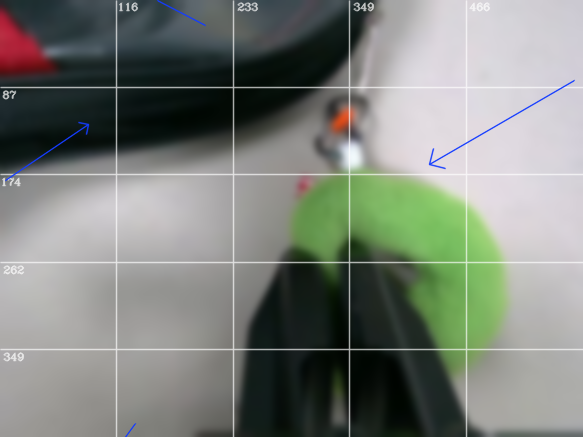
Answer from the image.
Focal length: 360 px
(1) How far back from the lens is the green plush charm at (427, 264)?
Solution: about 88mm
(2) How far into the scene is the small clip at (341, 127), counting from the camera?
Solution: about 110mm
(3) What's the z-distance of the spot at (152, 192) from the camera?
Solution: about 112mm
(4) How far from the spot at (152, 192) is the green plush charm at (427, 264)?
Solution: about 82mm
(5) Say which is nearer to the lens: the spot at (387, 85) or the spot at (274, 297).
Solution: the spot at (274, 297)
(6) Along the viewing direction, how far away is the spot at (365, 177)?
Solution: about 91mm
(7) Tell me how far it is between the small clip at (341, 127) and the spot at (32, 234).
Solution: about 97mm
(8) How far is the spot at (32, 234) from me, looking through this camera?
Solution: about 104mm
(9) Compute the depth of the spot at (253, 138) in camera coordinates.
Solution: about 115mm
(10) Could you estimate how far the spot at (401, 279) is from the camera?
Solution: about 97mm
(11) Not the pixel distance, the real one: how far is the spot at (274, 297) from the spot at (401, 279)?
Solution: about 41mm
